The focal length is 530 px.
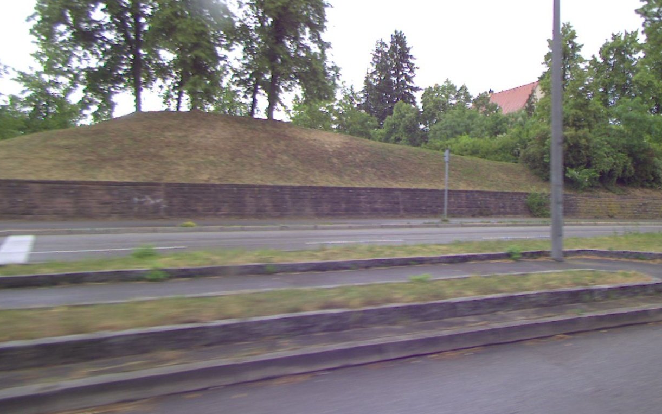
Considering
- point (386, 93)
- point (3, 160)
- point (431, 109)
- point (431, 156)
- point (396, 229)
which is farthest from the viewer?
point (386, 93)

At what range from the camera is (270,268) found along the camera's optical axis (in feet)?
26.4

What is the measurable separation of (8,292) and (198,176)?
14289 mm

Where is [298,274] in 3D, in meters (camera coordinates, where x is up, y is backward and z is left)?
(-0.99, -8.23, 0.47)

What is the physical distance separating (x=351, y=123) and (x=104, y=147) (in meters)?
19.0

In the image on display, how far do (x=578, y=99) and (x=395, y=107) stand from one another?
34631 mm

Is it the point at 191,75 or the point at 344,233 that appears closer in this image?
the point at 344,233

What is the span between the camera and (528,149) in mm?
29931

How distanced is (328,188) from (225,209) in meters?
4.33

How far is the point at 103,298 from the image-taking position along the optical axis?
22.0 ft

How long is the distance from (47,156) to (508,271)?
57.7ft

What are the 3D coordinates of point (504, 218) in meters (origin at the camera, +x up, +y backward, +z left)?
(-0.48, -21.57, -7.20)

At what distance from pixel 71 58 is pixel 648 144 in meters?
32.7

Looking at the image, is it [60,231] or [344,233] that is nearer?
[60,231]

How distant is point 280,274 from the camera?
8087 millimetres

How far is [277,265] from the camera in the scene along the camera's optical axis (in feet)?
27.1

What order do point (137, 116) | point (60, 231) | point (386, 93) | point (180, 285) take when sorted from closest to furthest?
point (180, 285) < point (60, 231) < point (137, 116) < point (386, 93)

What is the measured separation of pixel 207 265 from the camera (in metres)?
8.07

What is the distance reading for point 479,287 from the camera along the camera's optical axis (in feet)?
21.4

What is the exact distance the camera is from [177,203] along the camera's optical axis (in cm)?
1929

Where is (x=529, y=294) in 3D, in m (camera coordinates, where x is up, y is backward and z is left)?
(-1.01, -6.28, -2.41)

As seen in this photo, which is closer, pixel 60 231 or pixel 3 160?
pixel 60 231

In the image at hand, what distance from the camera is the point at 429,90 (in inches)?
1949
